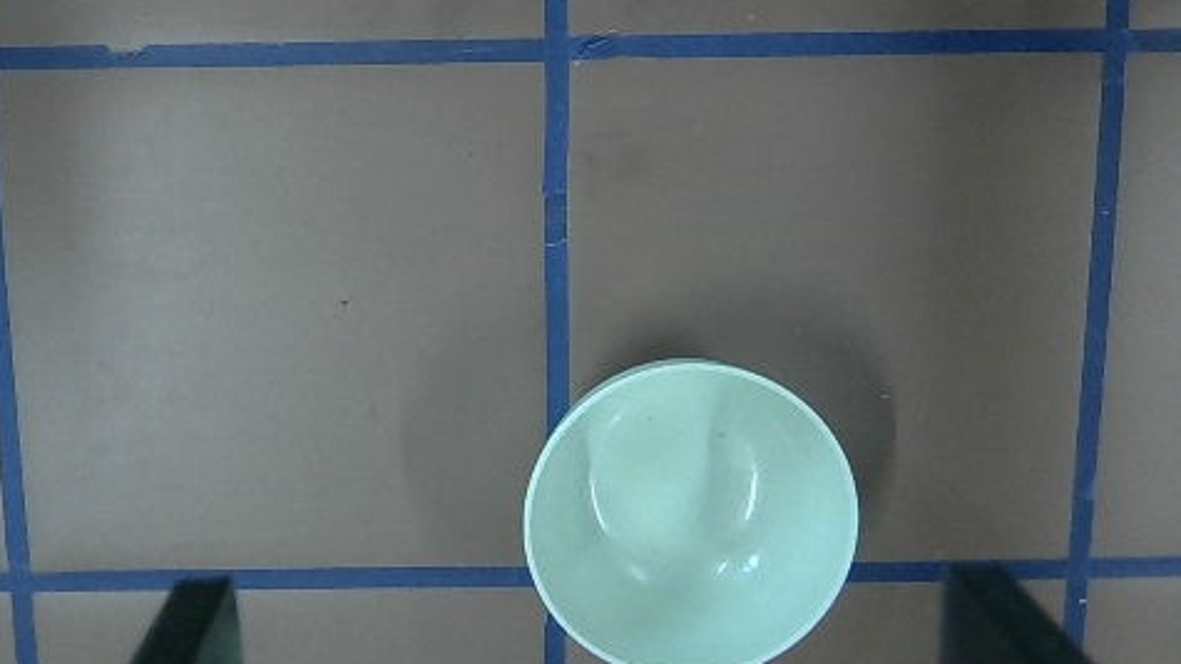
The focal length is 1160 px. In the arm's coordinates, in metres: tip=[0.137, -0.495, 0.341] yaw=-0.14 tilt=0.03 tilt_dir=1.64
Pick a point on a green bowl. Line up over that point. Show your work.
Green bowl: at (694, 493)
Going straight down, the gripper lands at: (532, 246)
Offset right in the image ≈ 0.071 m
Offset up in the image ≈ -0.113 m
Image right, in the arm's axes = (cos(yaw), sin(yaw)) = (cos(-0.14), sin(-0.14)) = (0.990, -0.140)
Image up, in the arm's axes = (-sin(yaw), cos(yaw)) = (0.140, 0.990)
Move = offset right · image right + offset up · image up = 0.071 · (0.990, -0.140) + (-0.113) · (0.140, 0.990) = (0.054, -0.122) m
Target = tip + move = (0.137, -0.495) + (0.054, -0.122) = (0.191, -0.617) m
Distance to move = √(0.054² + (-0.122)²) = 0.133 m
Lined up to begin with (within 0.02 m)? 0.133 ≥ 0.02, so no
